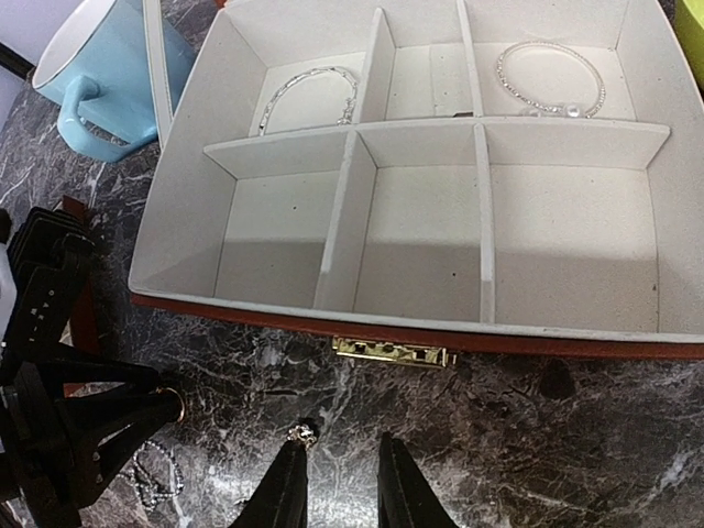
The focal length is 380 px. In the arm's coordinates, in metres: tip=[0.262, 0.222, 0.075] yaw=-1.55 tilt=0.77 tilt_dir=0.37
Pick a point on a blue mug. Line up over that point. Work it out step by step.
Blue mug: at (94, 65)
Spot straight below the gripper: (392, 421)
Error right in the picture: about -0.122 m
Error up in the picture: about 0.162 m
Picture right, in the arm's axes = (cos(yaw), sin(yaw)) = (cos(-1.55), sin(-1.55)) = (0.021, -1.000)
Picture up, in the arm's axes = (-sin(yaw), cos(yaw)) = (1.000, 0.021)
Move = error right * picture right + error up * picture up = -0.122 * (0.021, -1.000) + 0.162 * (1.000, 0.021) = (0.159, 0.125) m
New position = tip + move = (0.262, 0.222) + (0.159, 0.125) = (0.421, 0.347) m
Distance to move = sqrt(0.159^2 + 0.125^2) = 0.202 m
Lined up before moving (within 0.02 m)? 0.202 >= 0.02, so no
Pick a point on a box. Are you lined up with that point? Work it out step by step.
Box: at (455, 220)
Spot straight below the gripper: (392, 421)
Error right in the picture: about 0.033 m
Error up in the picture: about 0.087 m
Picture right, in the arm's axes = (cos(yaw), sin(yaw)) = (cos(-1.55), sin(-1.55)) = (0.021, -1.000)
Picture up, in the arm's axes = (-sin(yaw), cos(yaw)) = (1.000, 0.021)
Move = error right * picture right + error up * picture up = 0.033 * (0.021, -1.000) + 0.087 * (1.000, 0.021) = (0.088, -0.031) m
New position = tip + move = (0.262, 0.222) + (0.088, -0.031) = (0.350, 0.191) m
Distance to move = sqrt(0.088^2 + (-0.031)^2) = 0.093 m
Lined up (within 0.02 m)? 0.093 >= 0.02, so no
